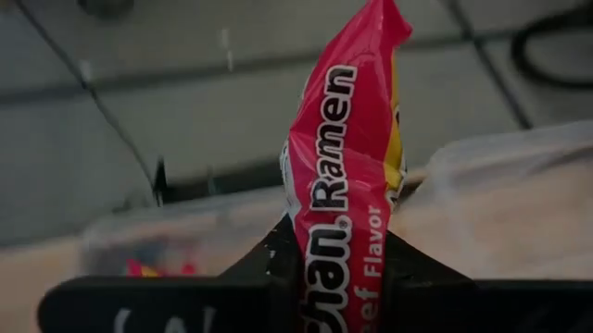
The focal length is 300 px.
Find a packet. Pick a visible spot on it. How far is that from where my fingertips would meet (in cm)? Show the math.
Where the fingertips would meet: pixel (326, 221), depth ≈ 11.0 cm
Packet: pixel (345, 176), depth ≈ 7.7 cm
Ahead = object depth − fingertip depth = 7.7 − 11.0 = -3.3 cm
Right of the fingertips ≈ 0.2 cm
Down from the fingertips ≈ -1.7 cm
Total distance = √(ahead² + right² + down²) = √((-3.3)² + 0.2² + (-1.7)²) = 3.7 cm
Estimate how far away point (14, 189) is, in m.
1.213
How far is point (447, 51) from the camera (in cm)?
175.4
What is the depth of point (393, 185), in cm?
7.9
